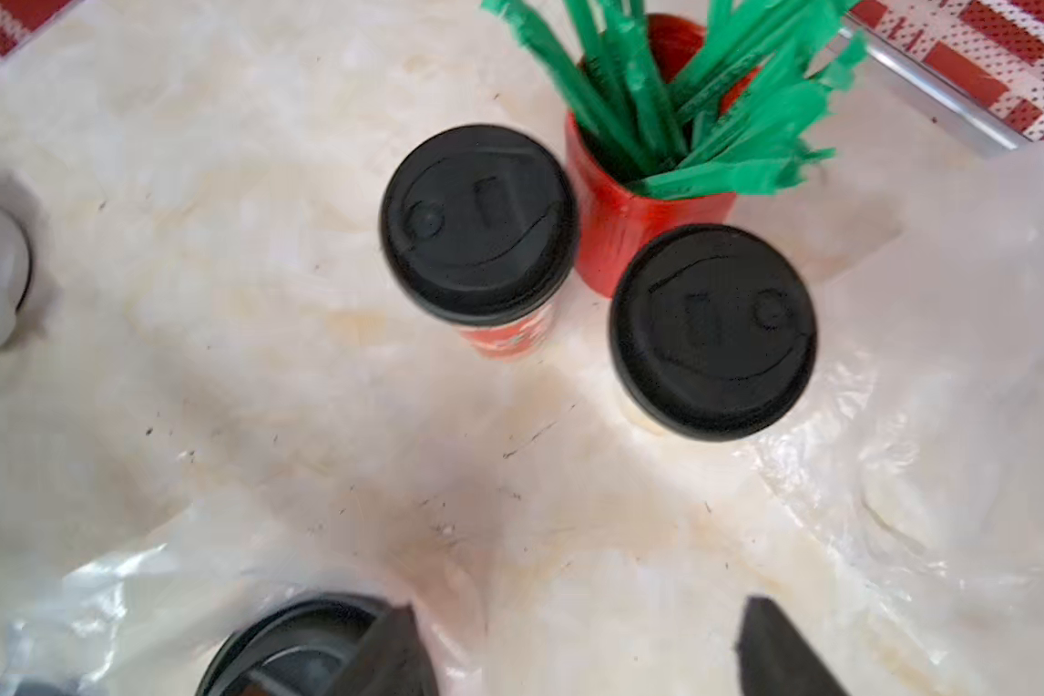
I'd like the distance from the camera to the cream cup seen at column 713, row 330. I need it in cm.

approximately 25.2 cm

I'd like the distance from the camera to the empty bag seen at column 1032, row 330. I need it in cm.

approximately 44.2 cm

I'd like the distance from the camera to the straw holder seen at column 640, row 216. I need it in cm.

approximately 30.5 cm

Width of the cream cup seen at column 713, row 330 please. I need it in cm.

approximately 8.6 cm

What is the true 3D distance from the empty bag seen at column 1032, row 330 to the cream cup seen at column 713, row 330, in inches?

approximately 13.2 in

